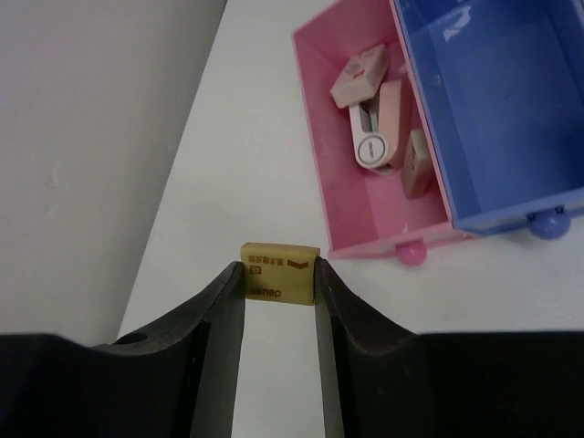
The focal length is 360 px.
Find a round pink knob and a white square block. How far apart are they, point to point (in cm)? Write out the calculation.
Round pink knob: pixel (411, 255), depth ≈ 21.9 cm
White square block: pixel (360, 77), depth ≈ 24.7 cm
Offset in the image plane ≈ 12.2 cm
Depth offset = 24.7 − 21.9 = 2.8 cm
Total distance = √(offset in the image plane² + depth offset²) = √(12.2² + 2.8²) = 12.5 cm
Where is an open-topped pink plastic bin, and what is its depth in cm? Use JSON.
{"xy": [318, 137], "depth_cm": 24.5}
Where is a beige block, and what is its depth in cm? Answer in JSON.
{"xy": [419, 163], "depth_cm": 21.1}
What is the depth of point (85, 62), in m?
0.40
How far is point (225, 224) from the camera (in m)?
0.39
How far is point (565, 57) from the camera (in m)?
0.21
